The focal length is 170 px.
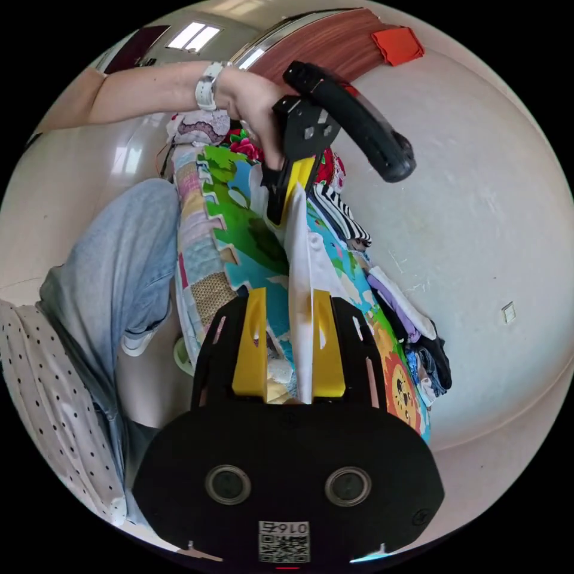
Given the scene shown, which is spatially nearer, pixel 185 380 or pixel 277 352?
pixel 277 352

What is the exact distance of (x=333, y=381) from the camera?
0.062m

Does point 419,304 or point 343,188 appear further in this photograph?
point 343,188

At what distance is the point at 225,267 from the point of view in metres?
0.282

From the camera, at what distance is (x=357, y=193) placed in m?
1.148

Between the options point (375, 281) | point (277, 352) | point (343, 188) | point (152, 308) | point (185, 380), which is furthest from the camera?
point (343, 188)

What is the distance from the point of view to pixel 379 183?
3.378 ft

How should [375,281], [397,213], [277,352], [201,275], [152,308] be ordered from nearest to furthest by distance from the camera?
[277,352] → [201,275] → [152,308] → [375,281] → [397,213]

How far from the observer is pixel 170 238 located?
35.4 centimetres

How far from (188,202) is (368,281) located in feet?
2.849

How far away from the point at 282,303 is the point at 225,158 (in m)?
0.587

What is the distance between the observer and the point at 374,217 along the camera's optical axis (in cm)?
111.4

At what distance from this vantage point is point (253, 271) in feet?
1.017

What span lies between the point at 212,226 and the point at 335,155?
122.8 centimetres

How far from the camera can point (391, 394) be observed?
1.424ft

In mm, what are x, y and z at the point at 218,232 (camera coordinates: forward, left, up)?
(312, 142, 120)

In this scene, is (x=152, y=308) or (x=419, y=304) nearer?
(x=152, y=308)

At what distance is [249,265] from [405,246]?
1.188 meters

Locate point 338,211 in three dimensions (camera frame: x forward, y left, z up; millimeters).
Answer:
(796, -258, 413)

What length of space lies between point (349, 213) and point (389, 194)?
0.369 metres

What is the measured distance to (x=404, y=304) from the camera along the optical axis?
2.548 ft

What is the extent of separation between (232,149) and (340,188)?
92.0 centimetres

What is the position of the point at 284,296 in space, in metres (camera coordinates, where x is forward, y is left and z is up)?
(0.317, 0.009, -0.009)
